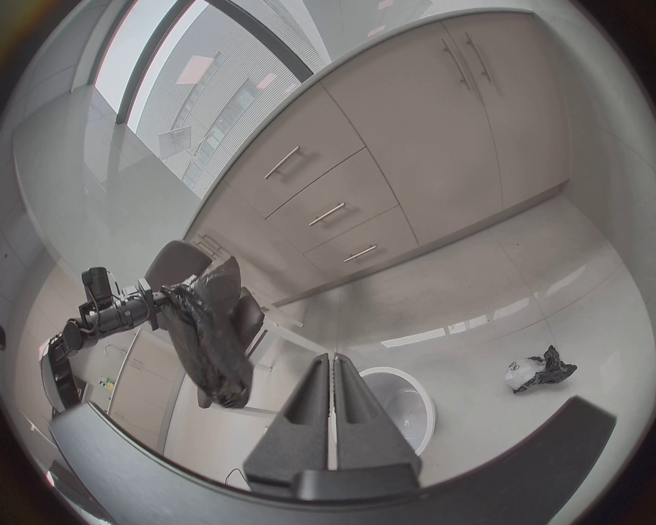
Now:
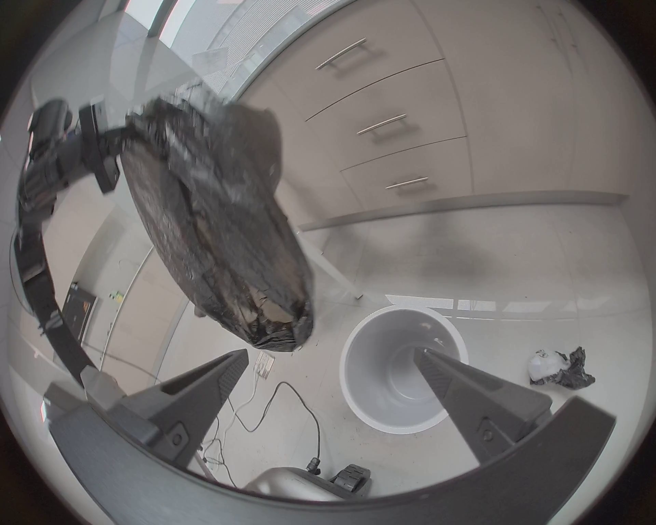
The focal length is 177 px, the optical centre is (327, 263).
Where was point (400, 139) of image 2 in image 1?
[345, 221]
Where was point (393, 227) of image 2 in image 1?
[360, 288]
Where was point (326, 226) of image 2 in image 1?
[302, 298]
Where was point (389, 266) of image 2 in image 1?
[363, 325]
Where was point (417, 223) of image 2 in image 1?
[379, 280]
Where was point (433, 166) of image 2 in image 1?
[378, 235]
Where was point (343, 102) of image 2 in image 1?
[292, 201]
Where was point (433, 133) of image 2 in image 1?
[371, 210]
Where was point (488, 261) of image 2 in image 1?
[446, 299]
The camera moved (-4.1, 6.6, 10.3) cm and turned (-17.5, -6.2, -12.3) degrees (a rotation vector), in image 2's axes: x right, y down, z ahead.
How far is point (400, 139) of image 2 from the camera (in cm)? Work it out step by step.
In image 1: (345, 221)
Lens distortion: too large to triangulate
Depth by eye ~ 44.8 cm
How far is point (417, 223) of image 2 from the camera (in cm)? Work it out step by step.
In image 1: (379, 280)
Lens distortion: too large to triangulate
Depth by eye ~ 71.5 cm
